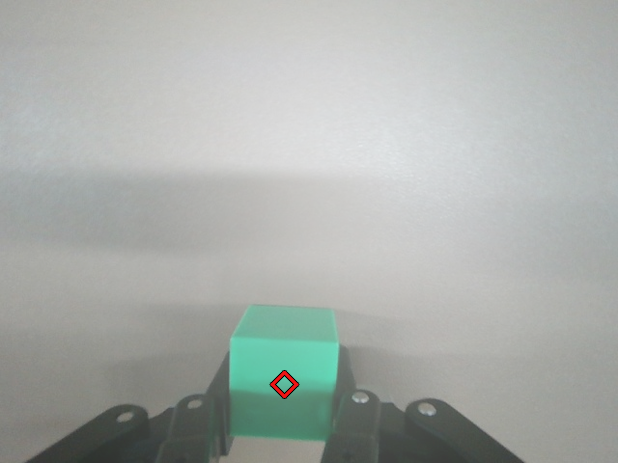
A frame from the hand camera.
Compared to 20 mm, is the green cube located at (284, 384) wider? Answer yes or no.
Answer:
Yes
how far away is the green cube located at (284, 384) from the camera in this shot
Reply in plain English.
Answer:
The estimated depth of the green cube located at (284, 384) from the camera is 120 mm.
